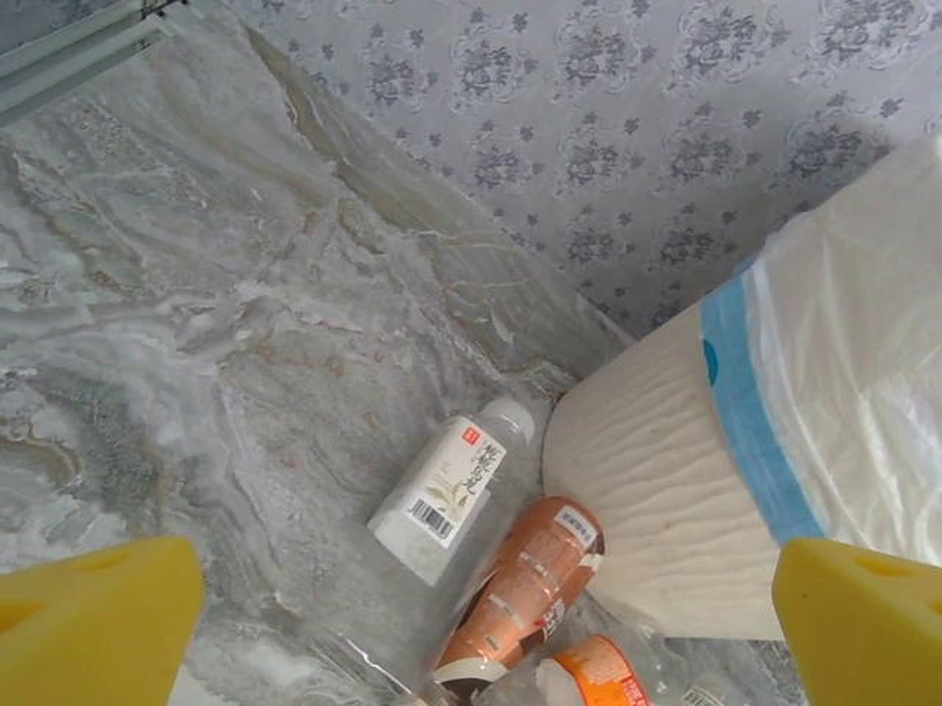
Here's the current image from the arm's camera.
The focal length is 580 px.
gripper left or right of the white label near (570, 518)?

left

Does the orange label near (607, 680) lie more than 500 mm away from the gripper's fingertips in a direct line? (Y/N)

N

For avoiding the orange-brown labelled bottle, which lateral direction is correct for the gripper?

left

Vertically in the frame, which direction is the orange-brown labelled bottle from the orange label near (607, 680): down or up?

up

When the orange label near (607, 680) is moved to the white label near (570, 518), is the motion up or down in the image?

up

